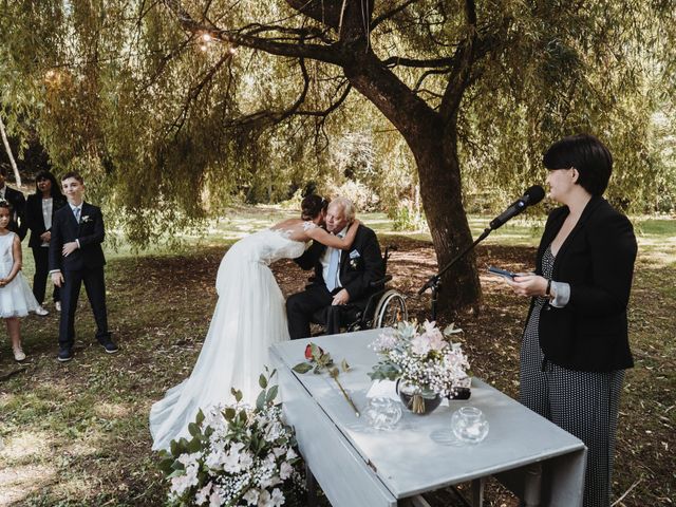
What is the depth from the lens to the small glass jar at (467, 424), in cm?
175.9
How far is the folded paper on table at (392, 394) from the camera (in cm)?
214.8
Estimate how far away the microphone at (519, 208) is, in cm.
224.2
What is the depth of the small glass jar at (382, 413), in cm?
189.0
